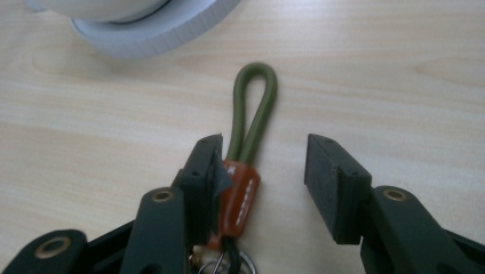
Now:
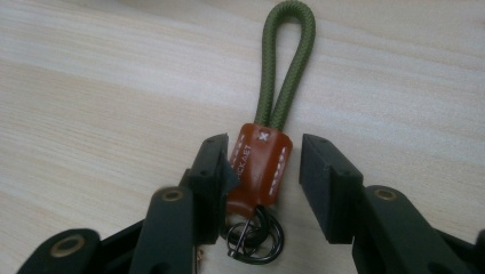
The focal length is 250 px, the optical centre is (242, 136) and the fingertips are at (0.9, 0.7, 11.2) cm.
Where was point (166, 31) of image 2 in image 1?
[155, 92]
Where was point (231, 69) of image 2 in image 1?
[208, 118]
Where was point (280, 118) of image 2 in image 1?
[249, 155]
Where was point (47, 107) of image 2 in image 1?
[44, 161]
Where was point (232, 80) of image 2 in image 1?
[209, 127]
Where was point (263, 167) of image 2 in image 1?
[233, 195]
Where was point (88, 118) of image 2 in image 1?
[79, 168]
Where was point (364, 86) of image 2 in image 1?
[324, 124]
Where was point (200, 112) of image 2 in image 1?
[180, 156]
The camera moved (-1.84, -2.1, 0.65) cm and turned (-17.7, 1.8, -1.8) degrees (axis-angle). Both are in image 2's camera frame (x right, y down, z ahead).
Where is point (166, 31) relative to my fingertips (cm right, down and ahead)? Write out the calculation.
Same point in image 1: (155, 92)
Lens distortion: small
Corrected for the turn = (155, 92) rotated by (17.7, -1.8, 1.8) degrees = (138, 0)
Parallax in y = 0 - 31 = -31 px
Pixels from centre = 0 - 136 = -136 px
Depth = (focal length * move down - pixels from centre * move ahead) / parallax = (250 * (-2.1) - (-136) * 0.65) / (-31) = (-525 - (-88.4)) / (-31) = -436.6 / (-31) = 14.1 cm
Right of the camera = (x - centre x) * depth / focal length = (166 - 242) * 14.1 / 250 = -4.3 cm
Down from the camera = (y - centre y) * depth / focal length = (31 - 136) * 14.1 / 250 = -5.9 cm
Offset = (right, down, depth) - fingertips = (-4.3, -5.9, 14.1) - (0.9, 0.7, 11.2) = (-5.2, -6.6, 2.9) cm
Between the fingers? no
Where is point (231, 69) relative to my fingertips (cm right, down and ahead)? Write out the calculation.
Same point in image 1: (208, 118)
Lens distortion: small
Corrected for the turn = (208, 118) rotated by (17.7, -1.8, 1.8) degrees = (199, 34)
Parallax in y = 34 - 69 = -35 px
Pixels from centre = 34 - 136 = -102 px
Depth = (focal length * move down - pixels from centre * move ahead) / parallax = (250 * (-2.1) - (-102) * 0.65) / (-35) = (-525 - (-66.3)) / (-35) = -458.7 / (-35) = 13.1 cm
Right of the camera = (x - centre x) * depth / focal length = (231 - 242) * 13.1 / 250 = -0.6 cm
Down from the camera = (y - centre y) * depth / focal length = (69 - 136) * 13.1 / 250 = -3.5 cm
Offset = (right, down, depth) - fingertips = (-0.6, -3.5, 13.1) - (0.9, 0.7, 11.2) = (-1.5, -4.2, 1.9) cm
Between the fingers? no
